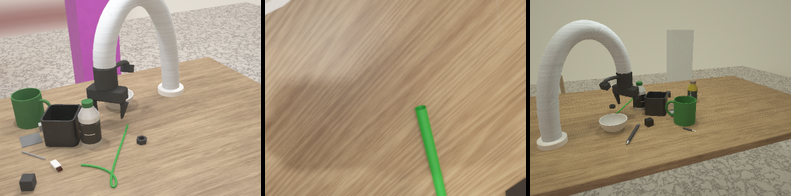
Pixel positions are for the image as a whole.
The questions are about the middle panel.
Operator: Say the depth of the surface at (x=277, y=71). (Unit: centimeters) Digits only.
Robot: 14.3
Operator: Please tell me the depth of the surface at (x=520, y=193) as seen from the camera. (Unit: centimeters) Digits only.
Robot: 17.0
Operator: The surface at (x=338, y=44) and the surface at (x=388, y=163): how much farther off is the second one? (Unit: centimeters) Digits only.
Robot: 2.7
